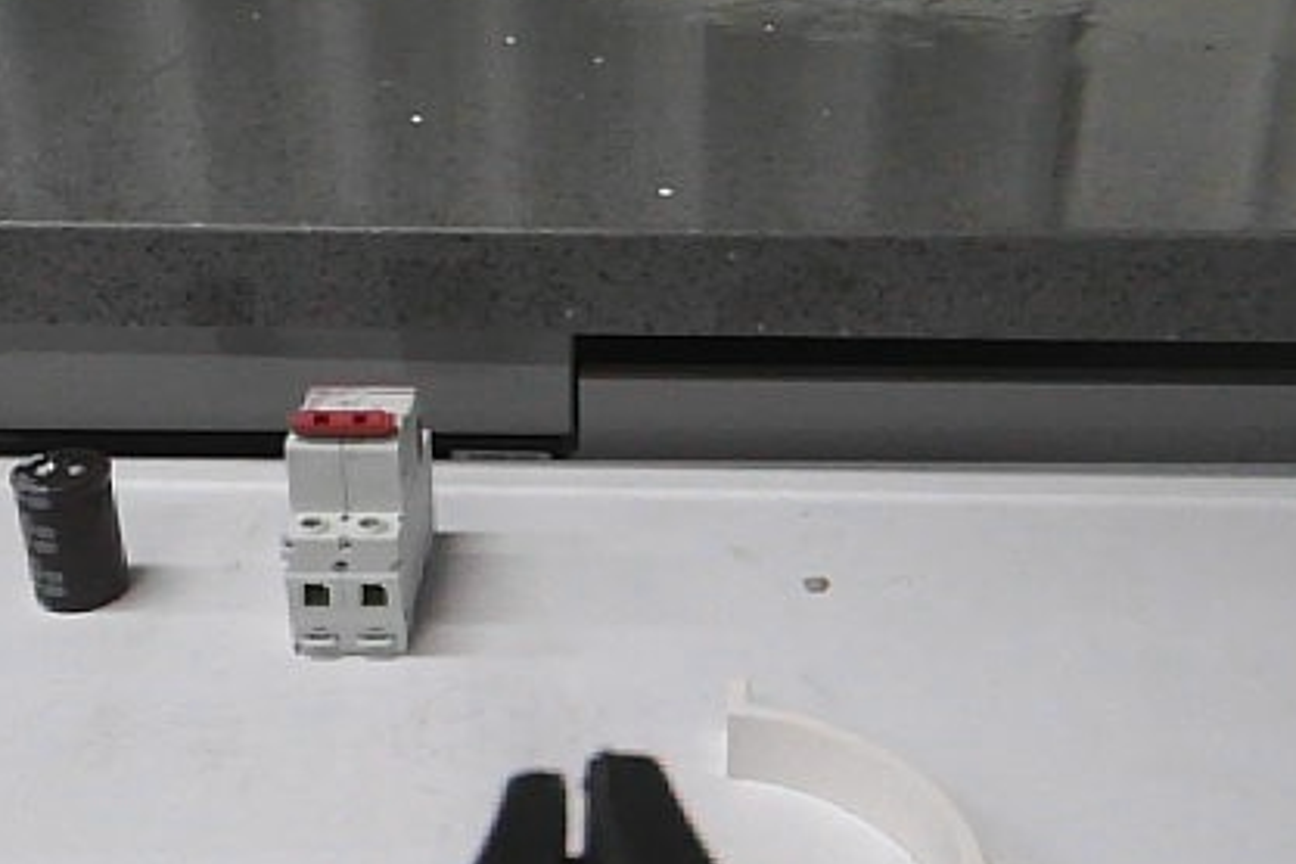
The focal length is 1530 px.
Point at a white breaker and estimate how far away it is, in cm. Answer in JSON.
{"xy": [358, 445], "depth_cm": 46.1}
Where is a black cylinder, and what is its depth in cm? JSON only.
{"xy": [69, 523], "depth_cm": 48.4}
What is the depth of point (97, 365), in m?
0.58
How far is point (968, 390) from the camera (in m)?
0.58
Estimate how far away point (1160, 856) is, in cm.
39.1
